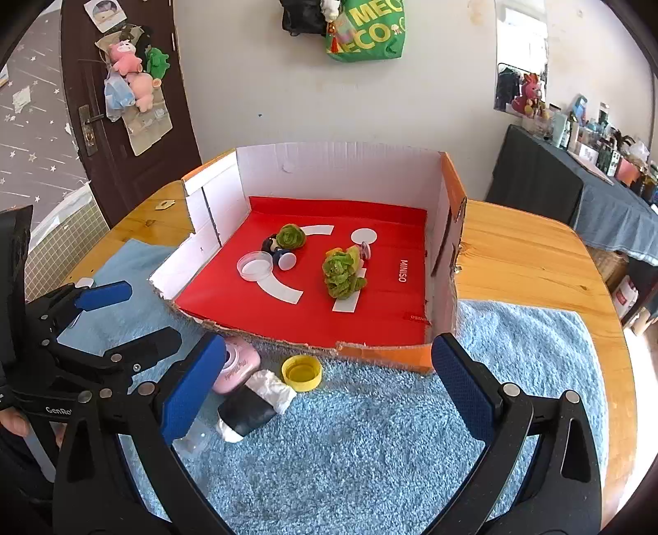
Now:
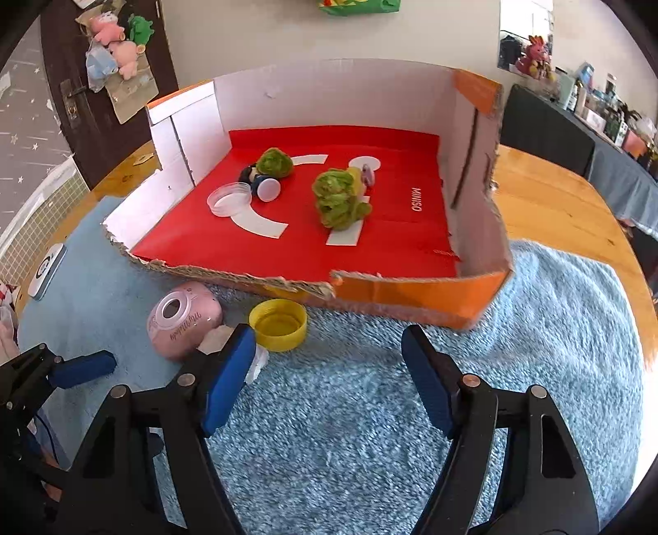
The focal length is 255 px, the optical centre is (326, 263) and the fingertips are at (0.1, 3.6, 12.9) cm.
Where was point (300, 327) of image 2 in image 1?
[316, 376]
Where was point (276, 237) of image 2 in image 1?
[294, 303]
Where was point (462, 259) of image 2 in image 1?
[431, 323]
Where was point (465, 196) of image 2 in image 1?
[439, 271]
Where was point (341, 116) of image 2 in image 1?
[346, 191]
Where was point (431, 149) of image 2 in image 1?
[419, 222]
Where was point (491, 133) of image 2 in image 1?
[457, 231]
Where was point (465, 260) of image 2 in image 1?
[434, 325]
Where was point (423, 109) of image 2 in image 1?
[415, 187]
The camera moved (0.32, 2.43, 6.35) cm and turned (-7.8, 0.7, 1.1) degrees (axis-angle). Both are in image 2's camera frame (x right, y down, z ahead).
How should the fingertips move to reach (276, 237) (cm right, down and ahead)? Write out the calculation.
Match in image 1: (294, 303)
Lens distortion: small
Without the rotation = (294, 303) rotated by (7.8, -0.7, -1.1) degrees = (292, 269)
Disparity in y = 269 - 237 = 32 px
Pixels from centre = 269 - 263 = 6 px
Depth = (focal length × move down - pixels from centre × move ahead) / disparity = (255 × 2.43 - 6 × 6.35) / 32 = (619.65 - 38.1) / 32 = 581.55 / 32 = 18.2 cm
Right of the camera = (x - centre x) × depth / focal length = (276 - 326) × 18.2 / 255 = -3.6 cm
Down from the camera = (y - centre y) × depth / focal length = (237 - 263) × 18.2 / 255 = -1.9 cm
From the fingertips = (right, down, depth) - fingertips = (-3.6, -1.9, 18.2) - (0.1, 3.6, 12.9) = (-3.7, -5.5, 5.3) cm
Between the fingers? no
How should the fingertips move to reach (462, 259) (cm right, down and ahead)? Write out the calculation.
Match in image 1: (431, 323)
Lens distortion: noticeable, but triangulation still works here
Without the rotation = (431, 323) rotated by (7.8, -0.7, -1.1) degrees = (426, 285)
Disparity in x = 426 - 462 = -36 px
Pixels from centre = 426 - 326 = 100 px
Depth = (focal length × move right - pixels from centre × move ahead) / disparity = (255 × 0.32 - 100 × 6.35) / (-36) = (81.6 - 635) / (-36) = -553.4 / (-36) = 15.4 cm
Right of the camera ≈ 9.1 cm
Down from the camera ≈ -0.3 cm
From the fingertips = (right, down, depth) - fingertips = (9.1, -0.3, 15.4) - (0.1, 3.6, 12.9) = (9.0, -3.9, 2.5) cm
Between the fingers? no
